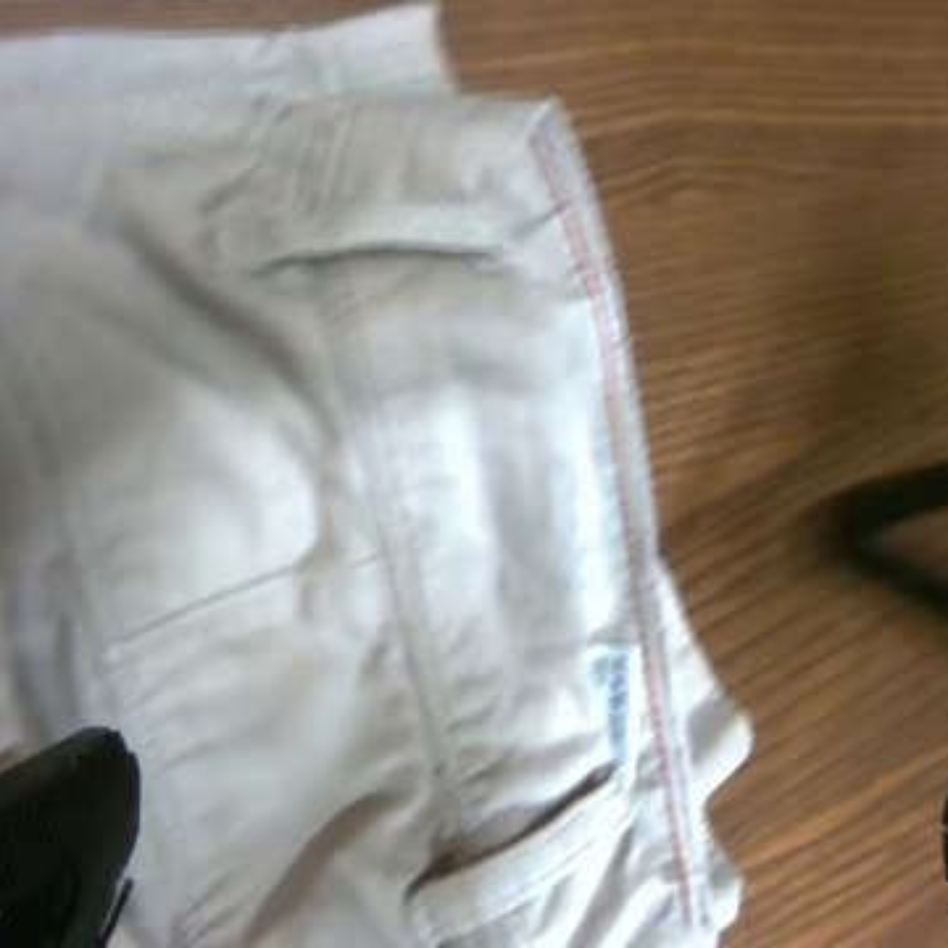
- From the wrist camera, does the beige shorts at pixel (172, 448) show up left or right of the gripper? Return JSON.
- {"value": "left"}
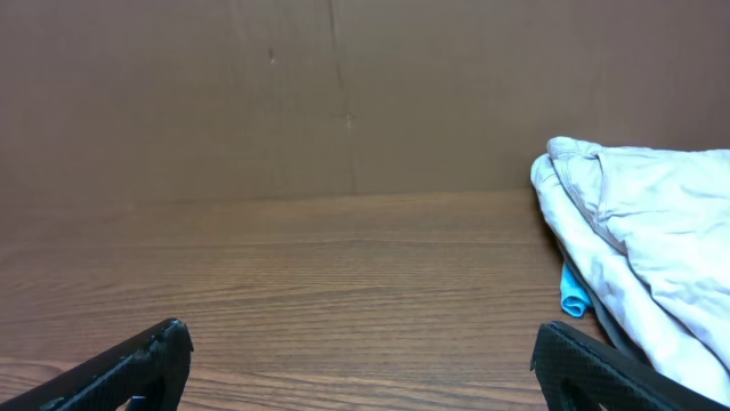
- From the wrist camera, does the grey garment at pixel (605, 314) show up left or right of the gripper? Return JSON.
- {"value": "right"}
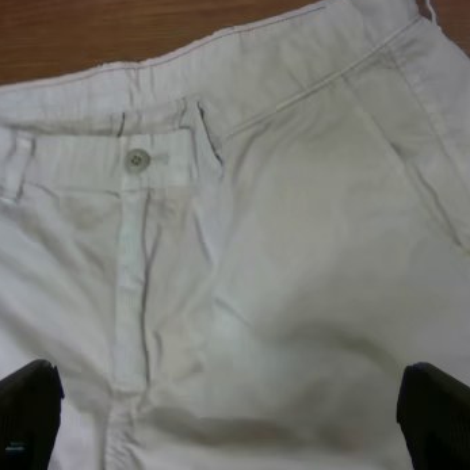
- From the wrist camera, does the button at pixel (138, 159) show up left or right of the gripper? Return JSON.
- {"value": "left"}
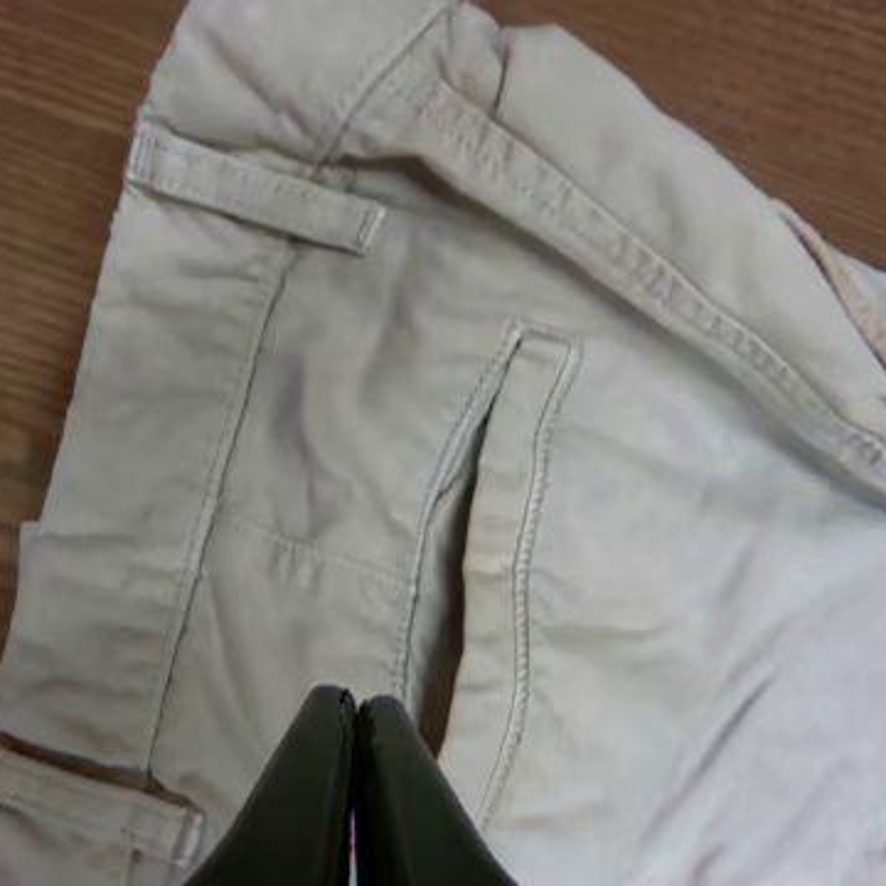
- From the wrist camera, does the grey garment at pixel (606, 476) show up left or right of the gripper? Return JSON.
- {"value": "right"}
